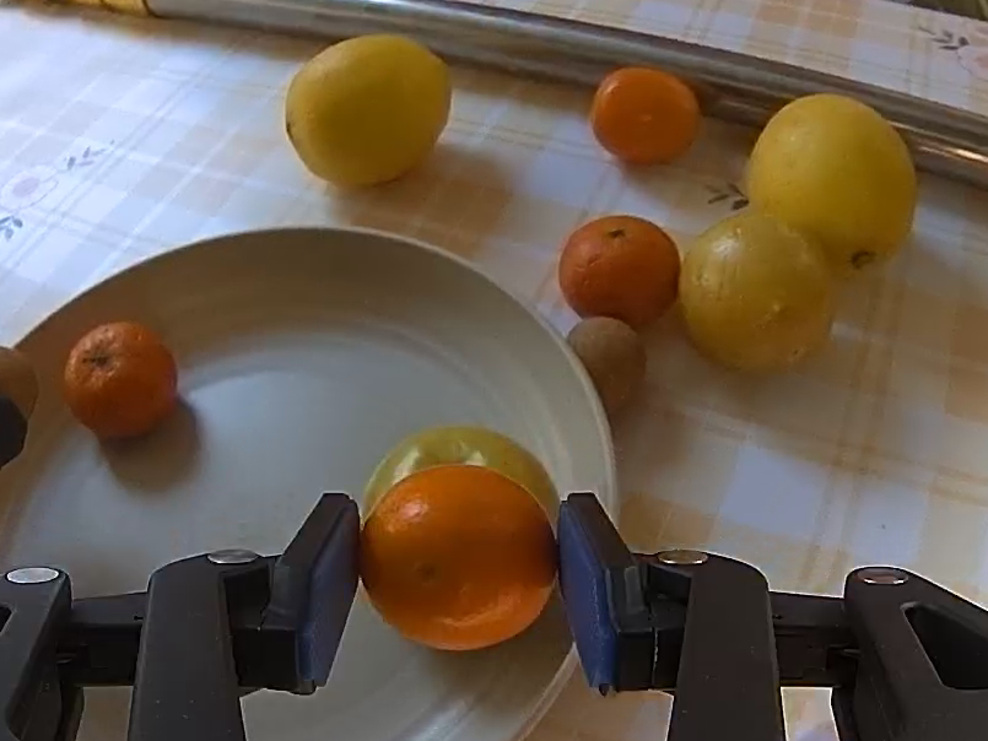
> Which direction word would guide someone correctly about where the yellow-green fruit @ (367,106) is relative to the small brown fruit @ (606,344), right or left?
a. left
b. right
a.
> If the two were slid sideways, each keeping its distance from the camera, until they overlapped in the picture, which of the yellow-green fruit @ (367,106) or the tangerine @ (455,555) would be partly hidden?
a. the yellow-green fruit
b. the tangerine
a.
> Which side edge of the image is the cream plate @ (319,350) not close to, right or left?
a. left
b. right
b.
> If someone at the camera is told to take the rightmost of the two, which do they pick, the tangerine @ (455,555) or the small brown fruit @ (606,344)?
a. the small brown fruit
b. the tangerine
a.
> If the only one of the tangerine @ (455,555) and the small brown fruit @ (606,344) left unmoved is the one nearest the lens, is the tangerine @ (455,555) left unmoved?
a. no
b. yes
b.
